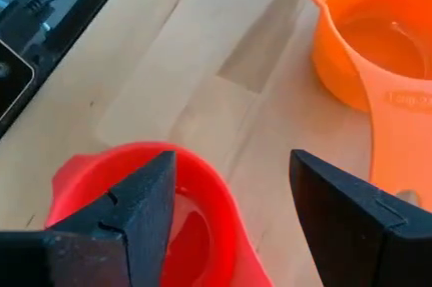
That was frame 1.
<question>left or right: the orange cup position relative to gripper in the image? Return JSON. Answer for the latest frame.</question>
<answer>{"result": "right"}</answer>
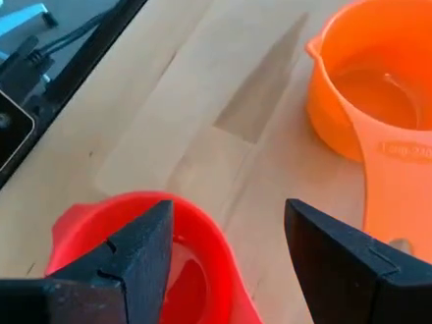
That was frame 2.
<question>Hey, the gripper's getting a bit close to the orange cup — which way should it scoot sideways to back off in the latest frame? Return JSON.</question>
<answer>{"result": "left"}</answer>
